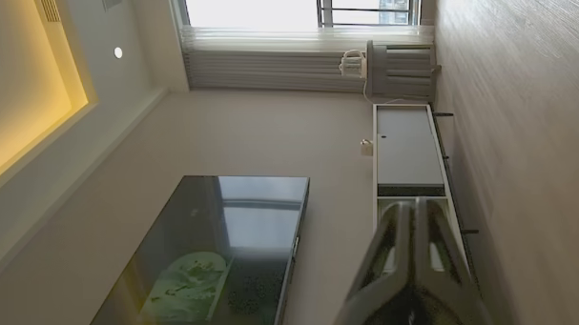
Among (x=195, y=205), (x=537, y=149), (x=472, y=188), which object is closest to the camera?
(x=537, y=149)

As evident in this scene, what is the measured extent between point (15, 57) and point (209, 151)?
1.260 meters

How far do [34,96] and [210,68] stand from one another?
120.7cm

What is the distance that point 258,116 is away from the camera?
3.595 meters

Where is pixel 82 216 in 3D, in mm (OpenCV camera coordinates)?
(-1096, 292, 2937)

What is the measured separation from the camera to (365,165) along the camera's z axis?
2824 millimetres

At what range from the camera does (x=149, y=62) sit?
424.8 cm

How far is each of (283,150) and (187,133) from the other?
30.52 inches

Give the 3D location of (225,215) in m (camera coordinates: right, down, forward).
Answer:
(-0.307, 0.271, 2.574)

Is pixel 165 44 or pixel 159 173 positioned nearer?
pixel 159 173

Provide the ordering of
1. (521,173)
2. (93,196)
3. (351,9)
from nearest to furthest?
1. (521,173)
2. (93,196)
3. (351,9)

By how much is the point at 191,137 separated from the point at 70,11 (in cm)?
112.4

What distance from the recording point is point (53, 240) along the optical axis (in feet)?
9.241

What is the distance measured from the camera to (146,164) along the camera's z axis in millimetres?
3289

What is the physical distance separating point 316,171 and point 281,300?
3.314 feet

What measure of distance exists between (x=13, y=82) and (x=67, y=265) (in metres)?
1.314

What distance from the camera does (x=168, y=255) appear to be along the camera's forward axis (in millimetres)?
2401

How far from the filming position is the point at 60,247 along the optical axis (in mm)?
2764

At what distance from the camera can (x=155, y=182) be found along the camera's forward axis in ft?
10.147

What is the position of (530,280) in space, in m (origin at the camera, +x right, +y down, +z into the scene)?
(0.778, 0.395, 1.425)

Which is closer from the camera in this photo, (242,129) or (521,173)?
(521,173)

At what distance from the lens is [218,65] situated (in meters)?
4.027

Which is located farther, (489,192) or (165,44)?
(165,44)
